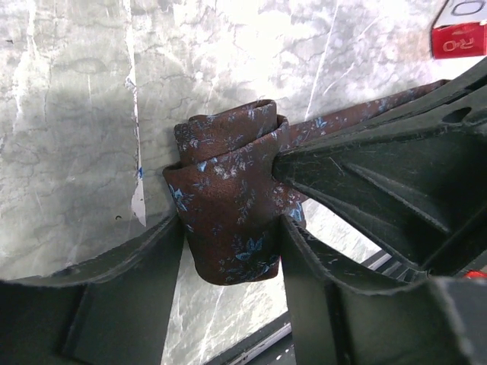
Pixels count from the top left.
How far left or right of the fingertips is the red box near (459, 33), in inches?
8.8 right

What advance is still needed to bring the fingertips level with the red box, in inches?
9.1

